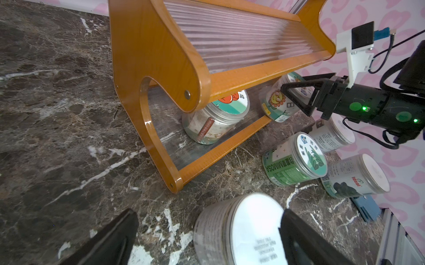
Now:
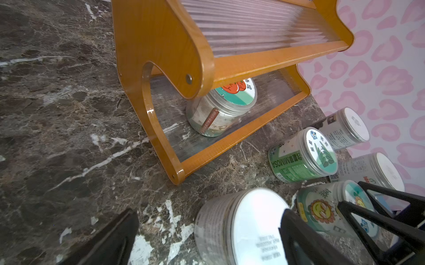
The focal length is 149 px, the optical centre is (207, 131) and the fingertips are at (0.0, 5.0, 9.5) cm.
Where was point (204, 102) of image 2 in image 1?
[200, 112]
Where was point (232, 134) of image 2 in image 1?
[227, 141]
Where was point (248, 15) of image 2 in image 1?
[238, 30]
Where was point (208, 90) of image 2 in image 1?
[205, 104]
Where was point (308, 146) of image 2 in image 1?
[299, 151]
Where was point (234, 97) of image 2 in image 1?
[229, 107]
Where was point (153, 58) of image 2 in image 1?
[152, 74]
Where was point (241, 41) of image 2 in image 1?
[232, 56]
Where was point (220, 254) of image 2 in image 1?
[220, 259]
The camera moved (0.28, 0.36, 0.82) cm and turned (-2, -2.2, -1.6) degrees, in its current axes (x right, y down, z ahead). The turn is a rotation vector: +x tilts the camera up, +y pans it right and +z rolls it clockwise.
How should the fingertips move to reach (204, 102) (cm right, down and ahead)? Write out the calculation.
Same point in image 1: (200, 112)
Lens distortion: small
Corrected for the turn = (200, 112) rotated by (2, 2.2, 1.6) degrees = (206, 107)
Parallax in y = 107 - 102 = 5 px, too small to triangulate
Depth ≈ 20.2 cm
Right of the camera ≈ -0.5 cm
Down from the camera ≈ -3.8 cm
Offset = (right, down, depth) - fingertips = (-0.5, -3.8, 20.2) - (0.0, 5.0, 9.5) = (-0.5, -8.8, 10.7) cm
Between the fingers? no
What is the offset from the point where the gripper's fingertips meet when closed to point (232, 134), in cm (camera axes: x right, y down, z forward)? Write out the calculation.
Same point in image 1: (227, 141)
Lens distortion: small
Corrected for the turn = (227, 141) rotated by (2, 2.2, 1.6) degrees = (233, 136)
Parallax in y = 136 - 134 = 2 px, too small to triangulate
Depth ≈ 27.4 cm
Right of the camera = (x - centre x) · depth / focal length = (232 - 207) · 27.4 / 149 = 4.6 cm
Down from the camera = (y - centre y) · depth / focal length = (134 - 131) · 27.4 / 149 = 0.6 cm
Offset = (right, down, depth) - fingertips = (4.6, 0.6, 27.4) - (0.0, 5.0, 9.5) = (4.6, -4.4, 17.9) cm
Between the fingers? no
